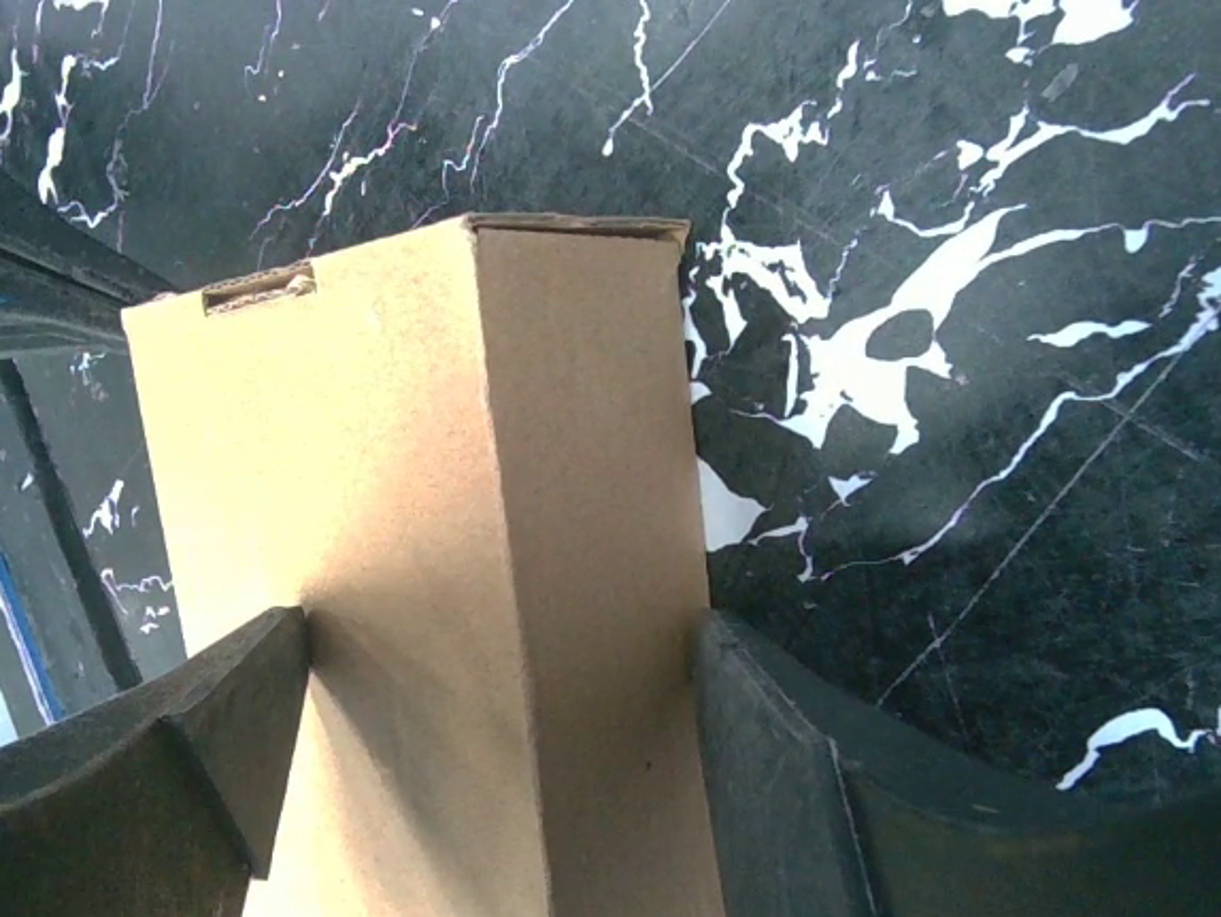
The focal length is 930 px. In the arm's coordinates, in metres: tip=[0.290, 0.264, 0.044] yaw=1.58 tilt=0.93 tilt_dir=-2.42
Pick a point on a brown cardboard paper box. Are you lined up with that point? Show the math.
Brown cardboard paper box: at (415, 394)
Spot straight below the gripper: (497, 629)
Offset right in the image: about 0.008 m (measured in the arm's xy plane; from this camera angle, the point appears left of the landing spot)
Offset up in the image: about 0.040 m
Image right, in the arm's axes = (cos(yaw), sin(yaw)) = (cos(1.58), sin(1.58)) = (-0.009, 1.000)
Image up, in the arm's axes = (-sin(yaw), cos(yaw)) = (-1.000, -0.009)
Move = offset right * image right + offset up * image up = 0.008 * (-0.009, 1.000) + 0.040 * (-1.000, -0.009) = (-0.040, 0.008) m
Target = tip + move = (0.290, 0.264) + (-0.040, 0.008) = (0.250, 0.272) m
Length of the move = sqrt((-0.040)^2 + 0.008^2) = 0.041 m
Lined up (within 0.02 m)? 0.041 >= 0.02, so no
